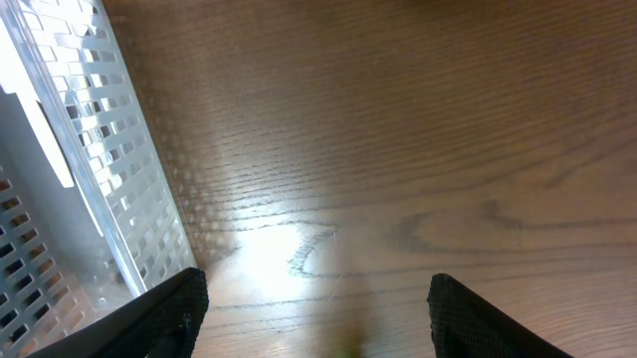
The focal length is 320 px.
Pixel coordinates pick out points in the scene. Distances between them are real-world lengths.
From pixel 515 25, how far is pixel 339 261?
221 mm

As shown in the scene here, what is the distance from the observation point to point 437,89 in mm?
234

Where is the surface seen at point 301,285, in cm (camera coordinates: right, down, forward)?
(-1.3, 9.6, 28.6)

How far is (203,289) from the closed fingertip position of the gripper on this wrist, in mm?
33

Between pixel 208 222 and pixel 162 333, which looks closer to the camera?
pixel 162 333

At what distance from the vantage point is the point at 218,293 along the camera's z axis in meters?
0.285

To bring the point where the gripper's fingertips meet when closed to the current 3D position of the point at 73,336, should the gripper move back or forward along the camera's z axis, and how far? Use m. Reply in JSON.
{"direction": "back", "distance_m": 0.039}

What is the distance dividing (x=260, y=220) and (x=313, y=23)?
152 millimetres

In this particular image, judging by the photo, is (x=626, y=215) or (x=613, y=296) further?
(x=613, y=296)

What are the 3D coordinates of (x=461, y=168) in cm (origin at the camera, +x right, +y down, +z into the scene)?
(11.6, -0.7, 25.6)

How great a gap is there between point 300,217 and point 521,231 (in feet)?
0.631

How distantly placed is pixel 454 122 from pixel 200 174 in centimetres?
19.7

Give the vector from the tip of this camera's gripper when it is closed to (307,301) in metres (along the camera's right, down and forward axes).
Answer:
(-0.008, 0.078, 0.197)

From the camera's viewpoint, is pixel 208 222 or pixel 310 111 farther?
pixel 208 222

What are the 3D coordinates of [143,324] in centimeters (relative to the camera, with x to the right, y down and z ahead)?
(-3.4, 2.9, 6.3)

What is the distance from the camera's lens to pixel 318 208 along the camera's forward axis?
26.1cm

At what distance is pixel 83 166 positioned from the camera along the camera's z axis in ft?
0.485

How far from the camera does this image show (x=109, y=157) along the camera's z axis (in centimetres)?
17.3

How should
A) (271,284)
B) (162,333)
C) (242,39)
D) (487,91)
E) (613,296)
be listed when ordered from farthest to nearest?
(613,296) → (271,284) → (487,91) → (242,39) → (162,333)

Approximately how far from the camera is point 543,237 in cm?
28.2

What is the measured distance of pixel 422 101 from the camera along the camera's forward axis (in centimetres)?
23.7

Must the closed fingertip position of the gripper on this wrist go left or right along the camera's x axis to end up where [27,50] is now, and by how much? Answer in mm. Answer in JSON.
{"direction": "left", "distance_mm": 118}

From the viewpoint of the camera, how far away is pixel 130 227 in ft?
0.584

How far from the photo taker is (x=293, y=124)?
0.780 ft

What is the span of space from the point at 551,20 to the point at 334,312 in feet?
0.941

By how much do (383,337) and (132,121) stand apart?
0.286 m

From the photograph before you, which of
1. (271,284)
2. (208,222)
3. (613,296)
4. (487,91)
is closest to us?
(487,91)
